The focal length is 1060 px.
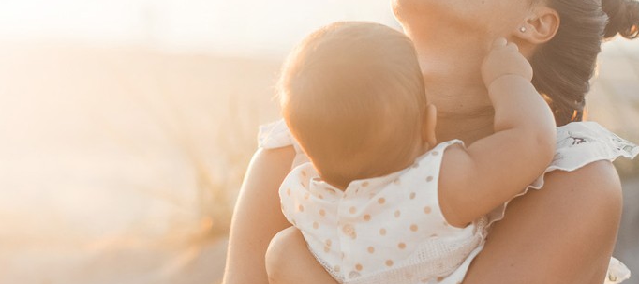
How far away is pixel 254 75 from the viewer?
937 inches

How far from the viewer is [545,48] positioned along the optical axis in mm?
2957

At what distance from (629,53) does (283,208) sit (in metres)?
3.56

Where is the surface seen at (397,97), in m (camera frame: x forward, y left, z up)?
(2.32, -0.17, 0.10)

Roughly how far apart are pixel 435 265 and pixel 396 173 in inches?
8.5

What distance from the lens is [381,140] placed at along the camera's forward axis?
233cm

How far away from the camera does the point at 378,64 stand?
7.68 feet

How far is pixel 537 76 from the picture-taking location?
9.72 feet

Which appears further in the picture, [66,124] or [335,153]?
[66,124]

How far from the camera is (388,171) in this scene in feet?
7.87

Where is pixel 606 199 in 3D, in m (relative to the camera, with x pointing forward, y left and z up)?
(2.45, -0.63, -0.13)

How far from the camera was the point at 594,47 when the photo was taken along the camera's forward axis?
2.97m

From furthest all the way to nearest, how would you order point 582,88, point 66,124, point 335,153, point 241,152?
point 66,124
point 241,152
point 582,88
point 335,153

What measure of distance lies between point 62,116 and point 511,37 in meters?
16.1

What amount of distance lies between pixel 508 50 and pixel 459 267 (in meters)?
0.56

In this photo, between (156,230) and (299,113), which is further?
(156,230)

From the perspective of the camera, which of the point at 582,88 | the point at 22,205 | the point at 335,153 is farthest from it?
the point at 22,205

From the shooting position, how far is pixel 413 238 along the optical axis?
2.35 meters

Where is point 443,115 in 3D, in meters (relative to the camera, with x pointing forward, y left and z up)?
(2.77, -0.31, 0.07)

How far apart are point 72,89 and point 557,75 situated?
1830cm

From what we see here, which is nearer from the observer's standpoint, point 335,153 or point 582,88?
point 335,153

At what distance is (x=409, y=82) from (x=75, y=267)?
406 cm

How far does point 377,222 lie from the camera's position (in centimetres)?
236
